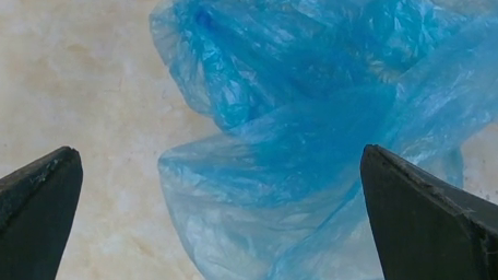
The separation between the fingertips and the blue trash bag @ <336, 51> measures 19.3 centimetres.
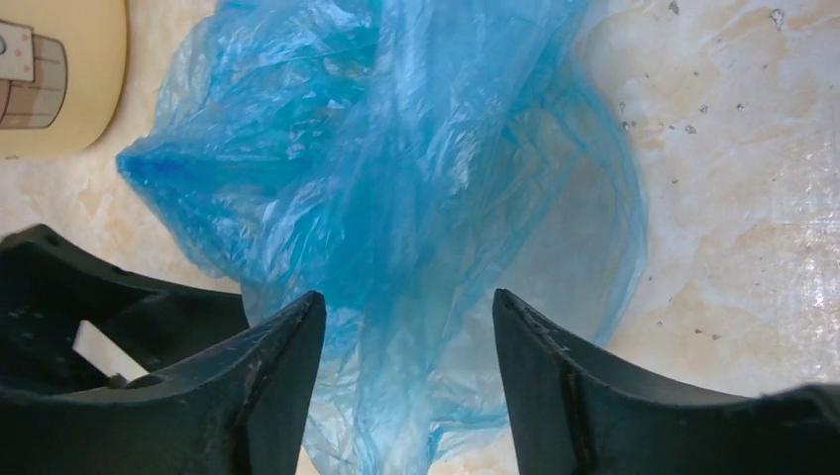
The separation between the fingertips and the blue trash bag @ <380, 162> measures 5.0 centimetres.
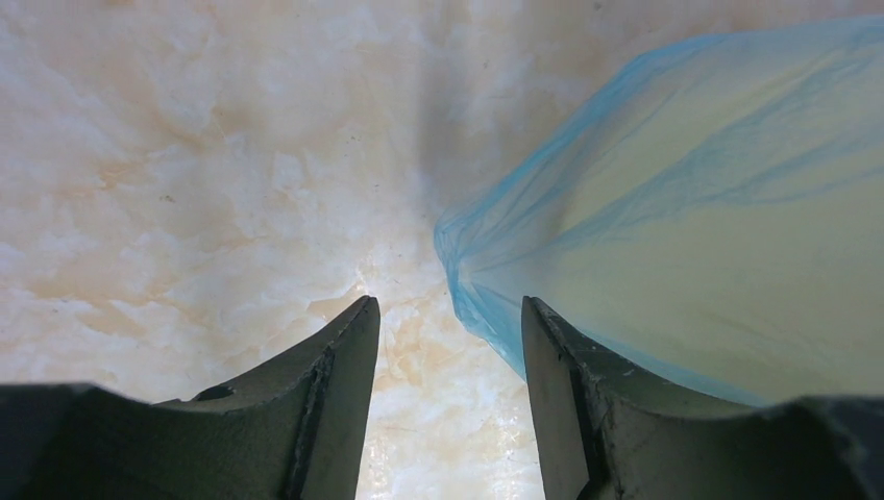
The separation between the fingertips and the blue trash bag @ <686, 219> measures 18.5 centimetres.
